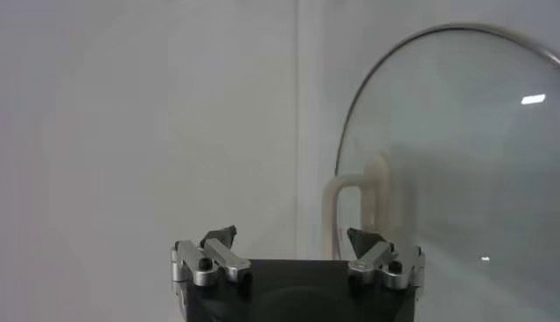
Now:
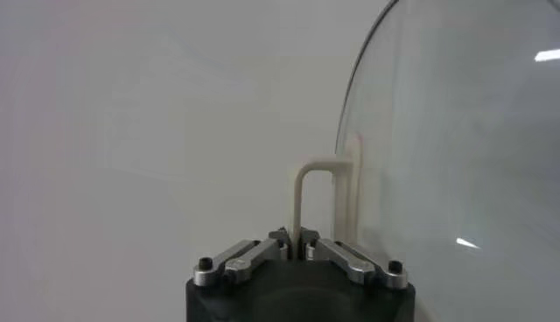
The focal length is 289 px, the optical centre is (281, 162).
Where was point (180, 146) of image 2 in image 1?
[60, 188]
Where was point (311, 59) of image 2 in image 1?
[208, 87]
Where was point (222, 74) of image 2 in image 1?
[108, 104]
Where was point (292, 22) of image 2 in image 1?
[185, 48]
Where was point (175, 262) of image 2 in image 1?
out of view
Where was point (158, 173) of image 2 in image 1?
[31, 223]
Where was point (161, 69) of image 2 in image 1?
[29, 99]
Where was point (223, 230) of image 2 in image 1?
[120, 281]
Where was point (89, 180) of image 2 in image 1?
out of view
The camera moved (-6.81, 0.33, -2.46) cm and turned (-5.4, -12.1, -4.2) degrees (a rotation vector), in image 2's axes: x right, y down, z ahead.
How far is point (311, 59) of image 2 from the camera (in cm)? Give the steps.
Same point in image 1: (208, 87)
Lens distortion: small
With the camera's turn undone = (208, 87) rotated by (5.4, 12.1, 4.2) degrees = (276, 57)
Disparity in x = 276 − 311 = -35 px
Pixels from centre = 276 − 281 = -5 px
Depth = (focal length × move right − pixels from centre × move ahead) ÷ disparity = (289 × (-6.81) − (-5) × (-2.46)) ÷ (-35) = (-1968.09 − 12.3) ÷ (-35) = -1980.39 ÷ (-35) = 56.6 cm
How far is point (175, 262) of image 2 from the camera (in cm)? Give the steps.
Same point in image 1: out of view, so can't triangulate
Depth by eye ≈ 66.1 cm
